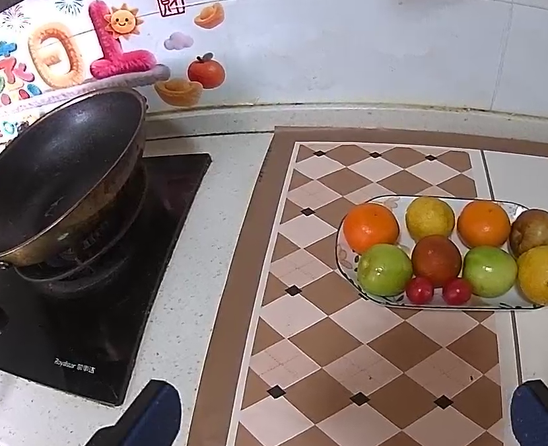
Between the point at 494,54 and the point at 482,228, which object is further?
the point at 494,54

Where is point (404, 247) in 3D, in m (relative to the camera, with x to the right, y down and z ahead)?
(0.153, 0.028, 0.460)

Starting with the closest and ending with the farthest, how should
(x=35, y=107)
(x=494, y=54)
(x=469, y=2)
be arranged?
1. (x=469, y=2)
2. (x=494, y=54)
3. (x=35, y=107)

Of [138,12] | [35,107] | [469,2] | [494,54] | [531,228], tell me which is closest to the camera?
[531,228]

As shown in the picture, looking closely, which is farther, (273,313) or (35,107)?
(35,107)

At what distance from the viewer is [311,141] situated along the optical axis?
632mm

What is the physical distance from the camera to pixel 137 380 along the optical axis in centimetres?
42.0

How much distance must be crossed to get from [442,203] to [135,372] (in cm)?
40.4

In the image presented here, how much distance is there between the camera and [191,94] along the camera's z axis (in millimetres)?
653

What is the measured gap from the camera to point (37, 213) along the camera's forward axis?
54.2 centimetres

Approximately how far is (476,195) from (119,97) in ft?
1.727

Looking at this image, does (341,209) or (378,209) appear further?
(341,209)

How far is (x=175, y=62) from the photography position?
610 millimetres

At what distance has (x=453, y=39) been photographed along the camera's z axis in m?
0.488

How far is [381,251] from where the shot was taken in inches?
15.77

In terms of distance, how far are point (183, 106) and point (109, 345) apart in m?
0.414

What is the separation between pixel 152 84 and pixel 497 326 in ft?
2.078

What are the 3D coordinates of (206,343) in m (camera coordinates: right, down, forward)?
(-0.078, 0.131, 0.434)

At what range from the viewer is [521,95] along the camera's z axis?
519mm

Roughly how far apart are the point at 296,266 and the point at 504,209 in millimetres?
275

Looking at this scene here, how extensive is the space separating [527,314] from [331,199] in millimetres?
293

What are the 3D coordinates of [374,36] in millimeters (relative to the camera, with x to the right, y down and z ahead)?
(130, -267, 516)

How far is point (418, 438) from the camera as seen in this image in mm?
323
